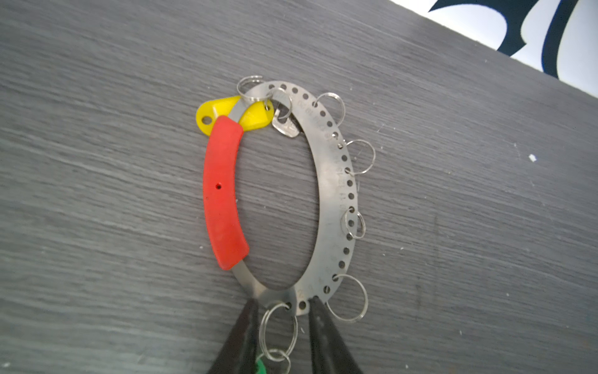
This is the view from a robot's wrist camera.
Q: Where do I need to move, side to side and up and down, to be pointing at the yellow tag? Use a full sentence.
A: In the wrist camera view, aligning the jaws with the yellow tag takes a move of 1.7 centimeters to the left and 6.4 centimeters up.
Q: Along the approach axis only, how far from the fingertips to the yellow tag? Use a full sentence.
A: Measured along the approach axis, the fingertips are short of the yellow tag by 8.0 centimeters.
